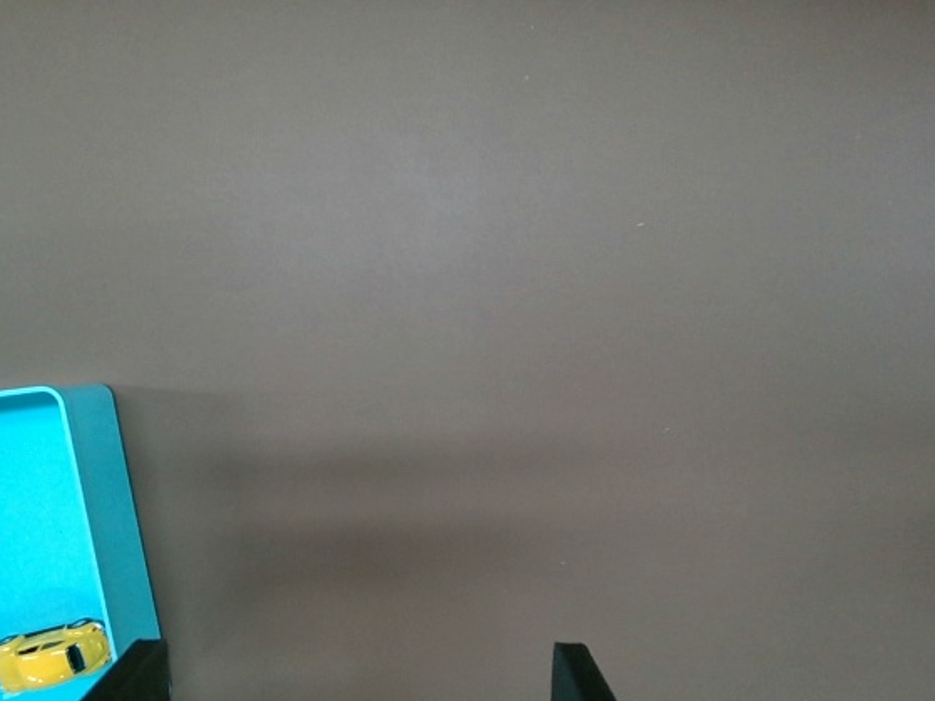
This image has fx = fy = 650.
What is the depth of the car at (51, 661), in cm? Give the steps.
Actual size: about 5.0 cm
Endpoints: (44, 631), (57, 684)
Size in pixels = sqrt((57 - 44)^2 + (684 - 631)^2) = 55 px
Distance = focal length * actual size / size in pixels = 650 * 5.0 / 55 = 59.1 cm
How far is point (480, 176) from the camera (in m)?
0.540
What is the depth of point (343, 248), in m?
0.549
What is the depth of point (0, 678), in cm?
57.2
